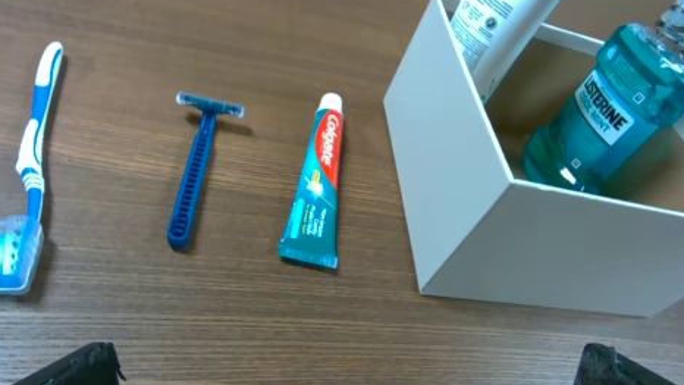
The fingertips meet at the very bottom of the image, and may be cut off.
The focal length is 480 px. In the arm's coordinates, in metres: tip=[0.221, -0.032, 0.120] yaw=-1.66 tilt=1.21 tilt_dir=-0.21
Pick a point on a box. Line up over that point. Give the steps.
Box: pixel (520, 241)
Going straight down, the gripper lands: below the picture
Error right in the picture ~ 0.117 m
Error up in the picture ~ 0.112 m
Picture right, in the arm's axes = (cos(yaw), sin(yaw)) = (cos(-1.66), sin(-1.66)) = (-0.089, -0.996)
Picture up, in the arm's axes = (-sin(yaw), cos(yaw)) = (0.996, -0.089)
Move = error right * picture right + error up * picture up = 0.117 * (-0.089, -0.996) + 0.112 * (0.996, -0.089) = (0.101, -0.127) m
Goal = tip + move = (0.221, -0.032) + (0.101, -0.127) = (0.322, -0.159) m
Distance to move = sqrt(0.101**2 + (-0.127)**2) = 0.162 m
Already lined up (within 0.02 m)? 0.162 >= 0.02, so no
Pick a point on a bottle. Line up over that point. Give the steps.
Bottle: pixel (640, 88)
Going straight down, the gripper lands: below the picture
Error right in the picture ~ 0.204 m
Error up in the picture ~ 0.221 m
Picture right, in the arm's axes = (cos(yaw), sin(yaw)) = (cos(-1.66), sin(-1.66)) = (-0.089, -0.996)
Picture up, in the arm's axes = (-sin(yaw), cos(yaw)) = (0.996, -0.089)
Move = error right * picture right + error up * picture up = 0.204 * (-0.089, -0.996) + 0.221 * (0.996, -0.089) = (0.202, -0.223) m
Goal = tip + move = (0.221, -0.032) + (0.202, -0.223) = (0.423, -0.255) m
Distance to move = sqrt(0.202**2 + (-0.223)**2) = 0.301 m
Already lined up (within 0.02 m)? 0.301 >= 0.02, so no
